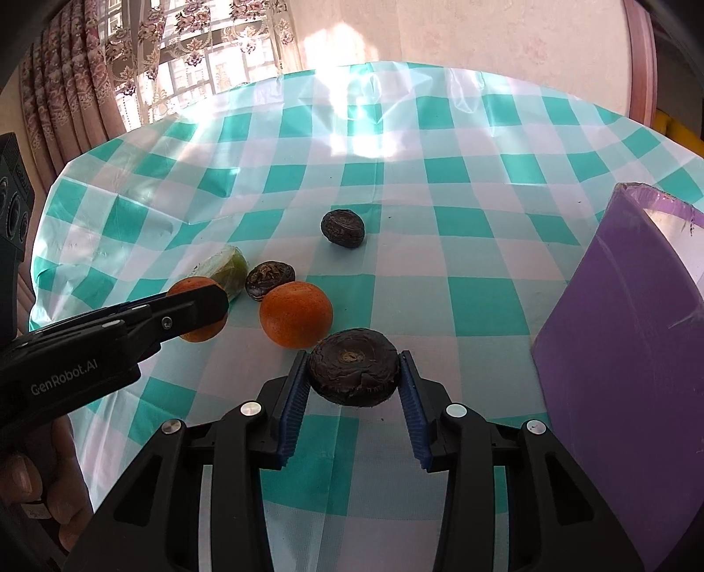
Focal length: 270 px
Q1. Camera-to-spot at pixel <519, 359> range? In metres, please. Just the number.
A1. 0.15

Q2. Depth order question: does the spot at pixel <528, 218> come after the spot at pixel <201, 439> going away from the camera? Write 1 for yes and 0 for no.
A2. 1

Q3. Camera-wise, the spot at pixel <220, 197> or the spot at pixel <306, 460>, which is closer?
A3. spot at pixel <306, 460>

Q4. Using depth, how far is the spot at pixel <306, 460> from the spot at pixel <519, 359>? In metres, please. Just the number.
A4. 0.14

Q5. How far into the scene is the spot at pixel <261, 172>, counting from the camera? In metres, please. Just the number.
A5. 0.37

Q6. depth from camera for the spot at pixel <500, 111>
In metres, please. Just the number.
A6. 0.30

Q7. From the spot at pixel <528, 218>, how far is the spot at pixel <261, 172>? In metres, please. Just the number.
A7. 0.37

